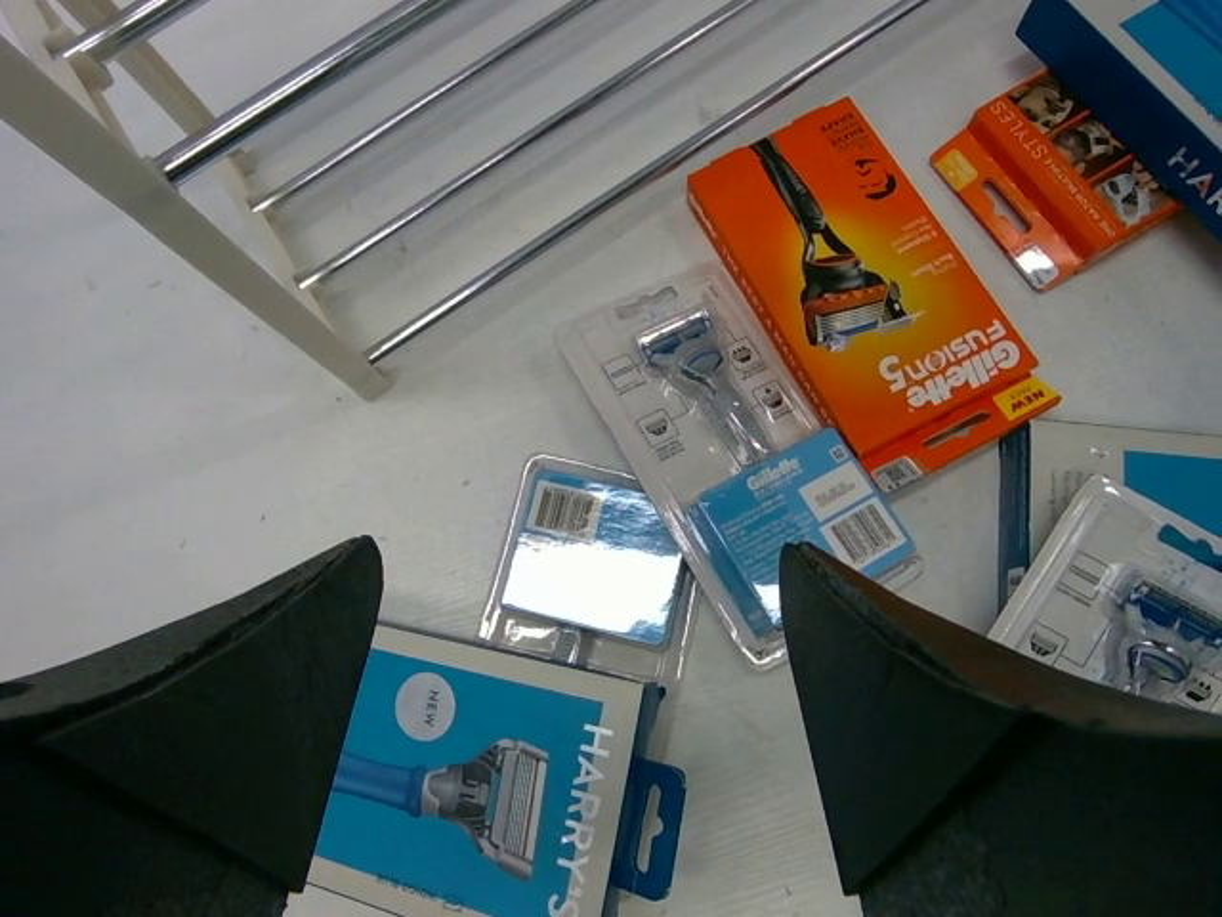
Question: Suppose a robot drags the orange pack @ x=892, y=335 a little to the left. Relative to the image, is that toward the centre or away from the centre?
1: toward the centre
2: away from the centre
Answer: 1

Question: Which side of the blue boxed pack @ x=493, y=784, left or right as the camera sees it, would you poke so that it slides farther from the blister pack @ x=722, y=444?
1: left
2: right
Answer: 2

